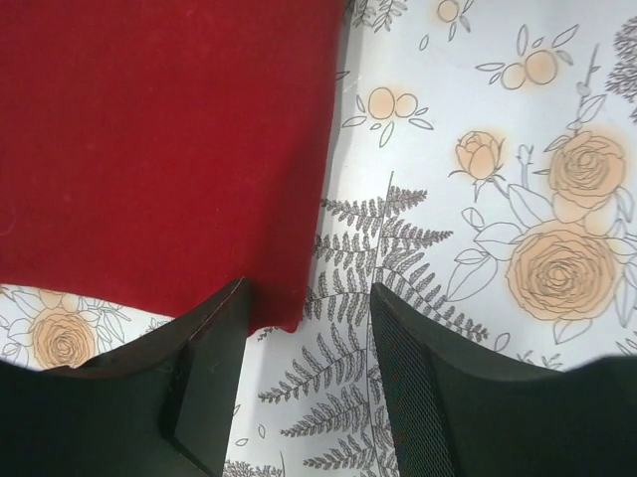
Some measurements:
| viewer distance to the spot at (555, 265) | 0.153 m |
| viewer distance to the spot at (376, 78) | 0.159 m |
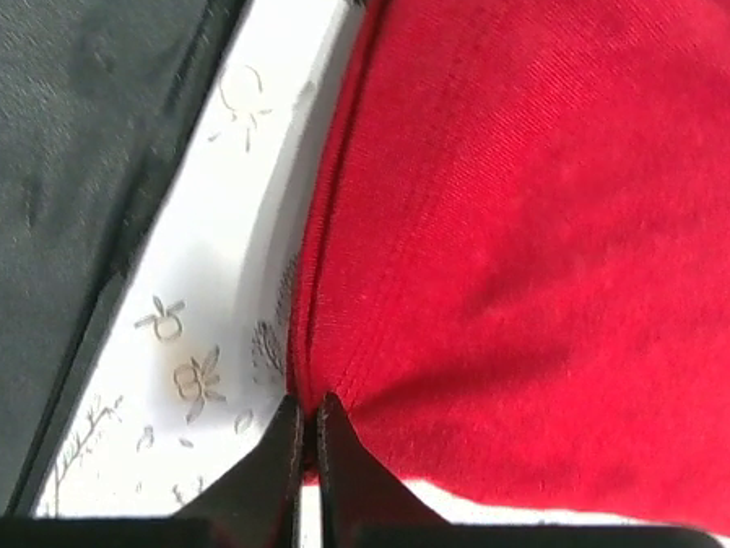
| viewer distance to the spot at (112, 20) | 0.112 m |
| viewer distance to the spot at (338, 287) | 0.138 m |
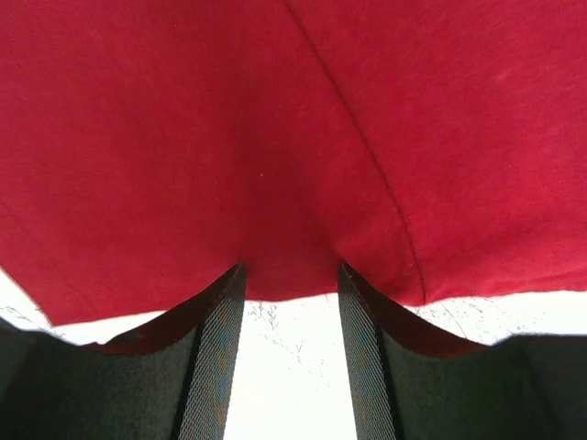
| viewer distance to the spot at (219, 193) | 0.132 m |
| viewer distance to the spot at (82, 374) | 0.041 m |
